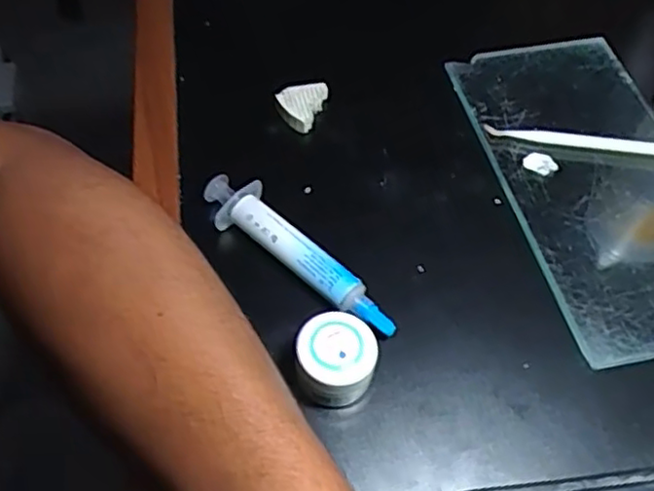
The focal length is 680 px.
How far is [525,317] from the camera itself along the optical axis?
320 millimetres

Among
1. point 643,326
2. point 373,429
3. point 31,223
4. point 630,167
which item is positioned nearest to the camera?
point 31,223

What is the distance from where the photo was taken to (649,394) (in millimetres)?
304

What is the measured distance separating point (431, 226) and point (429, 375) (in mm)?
78

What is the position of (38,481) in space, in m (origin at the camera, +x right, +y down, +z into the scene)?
(-0.403, 0.330, 0.932)

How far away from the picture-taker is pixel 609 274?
0.33 metres

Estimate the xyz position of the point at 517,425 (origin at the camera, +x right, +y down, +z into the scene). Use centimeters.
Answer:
(8.0, 7.6, 29.4)

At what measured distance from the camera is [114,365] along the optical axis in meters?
0.23

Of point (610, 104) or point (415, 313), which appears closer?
point (415, 313)

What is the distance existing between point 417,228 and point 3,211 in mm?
189

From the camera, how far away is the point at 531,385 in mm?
304

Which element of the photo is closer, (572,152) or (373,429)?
(373,429)

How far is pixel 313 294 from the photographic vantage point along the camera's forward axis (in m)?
0.32

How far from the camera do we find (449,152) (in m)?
0.37

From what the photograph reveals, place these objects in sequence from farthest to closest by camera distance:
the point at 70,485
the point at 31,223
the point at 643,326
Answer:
the point at 70,485
the point at 643,326
the point at 31,223

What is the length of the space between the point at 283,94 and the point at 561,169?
6.08 inches

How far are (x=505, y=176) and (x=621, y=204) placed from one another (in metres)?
0.06

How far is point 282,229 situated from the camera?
1.052 ft

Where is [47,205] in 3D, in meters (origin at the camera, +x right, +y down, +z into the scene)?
(-0.105, -0.015, 0.251)

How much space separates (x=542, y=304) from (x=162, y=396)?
0.614 feet

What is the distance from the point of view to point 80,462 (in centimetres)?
94.9

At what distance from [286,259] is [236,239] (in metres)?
0.03
